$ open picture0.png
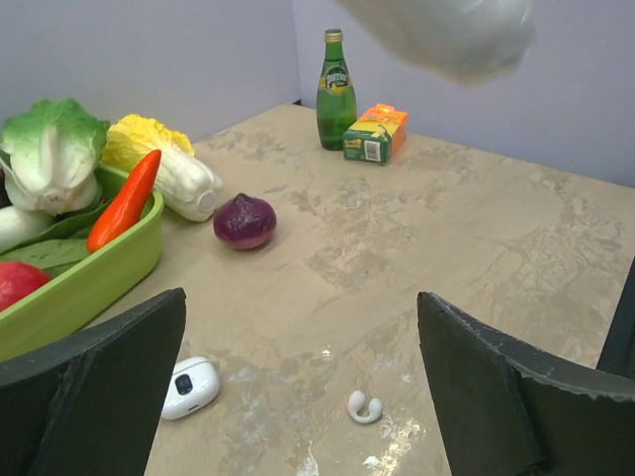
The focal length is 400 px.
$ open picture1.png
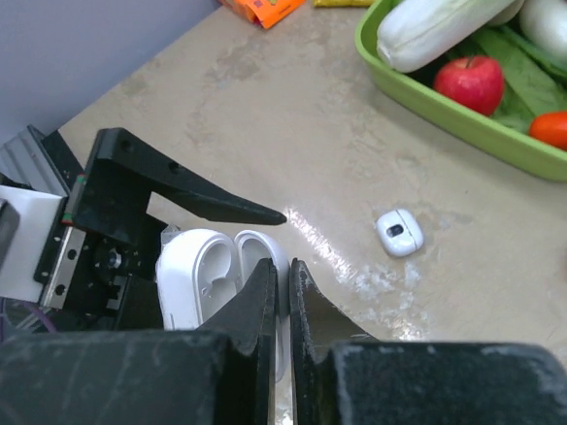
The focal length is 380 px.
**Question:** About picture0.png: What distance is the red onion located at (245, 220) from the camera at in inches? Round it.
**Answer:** 18 inches

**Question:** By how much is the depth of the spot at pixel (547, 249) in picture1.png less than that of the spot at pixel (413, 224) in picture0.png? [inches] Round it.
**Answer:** 4 inches

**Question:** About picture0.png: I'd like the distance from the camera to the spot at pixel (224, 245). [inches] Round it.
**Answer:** 20 inches

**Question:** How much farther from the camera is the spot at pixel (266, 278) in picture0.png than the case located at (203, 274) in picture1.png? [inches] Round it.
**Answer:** 12 inches

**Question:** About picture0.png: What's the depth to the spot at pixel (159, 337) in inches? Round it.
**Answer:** 5 inches

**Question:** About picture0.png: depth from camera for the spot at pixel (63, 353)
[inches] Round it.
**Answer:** 3 inches

